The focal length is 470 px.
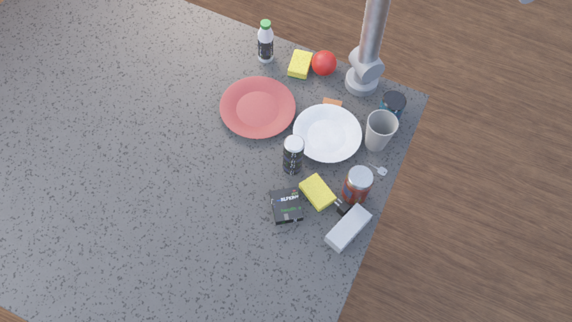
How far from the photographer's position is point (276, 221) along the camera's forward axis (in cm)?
120.4

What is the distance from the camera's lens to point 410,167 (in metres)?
2.152

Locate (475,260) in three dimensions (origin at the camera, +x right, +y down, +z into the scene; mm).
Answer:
(785, 410, 1954)

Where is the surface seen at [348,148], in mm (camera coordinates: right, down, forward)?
(177, -35, 1329)

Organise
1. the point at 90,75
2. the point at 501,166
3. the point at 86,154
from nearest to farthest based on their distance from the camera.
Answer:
the point at 86,154, the point at 90,75, the point at 501,166

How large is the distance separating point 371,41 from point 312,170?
1.238 ft

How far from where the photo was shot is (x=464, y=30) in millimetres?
2564

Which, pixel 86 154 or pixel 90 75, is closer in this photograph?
pixel 86 154

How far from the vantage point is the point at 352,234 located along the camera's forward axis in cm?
118.4

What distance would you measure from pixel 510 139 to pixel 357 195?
137.5 cm

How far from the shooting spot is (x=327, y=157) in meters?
1.312

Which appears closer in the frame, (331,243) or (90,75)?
(331,243)

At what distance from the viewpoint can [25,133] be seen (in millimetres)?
1330

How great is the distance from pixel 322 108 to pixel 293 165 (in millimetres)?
234

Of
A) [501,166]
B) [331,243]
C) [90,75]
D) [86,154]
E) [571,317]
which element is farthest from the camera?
[501,166]

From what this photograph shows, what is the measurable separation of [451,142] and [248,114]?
122.4 centimetres

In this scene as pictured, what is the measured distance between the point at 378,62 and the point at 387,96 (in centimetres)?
10.6

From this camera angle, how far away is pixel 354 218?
1.204m

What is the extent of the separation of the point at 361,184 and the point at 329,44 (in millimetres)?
1476

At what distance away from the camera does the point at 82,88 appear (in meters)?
1.410

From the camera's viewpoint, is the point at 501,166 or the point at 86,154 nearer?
the point at 86,154

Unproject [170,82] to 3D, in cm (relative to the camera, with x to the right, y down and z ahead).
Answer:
(-35.1, -23.7, 143.1)

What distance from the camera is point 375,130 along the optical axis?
4.428 feet
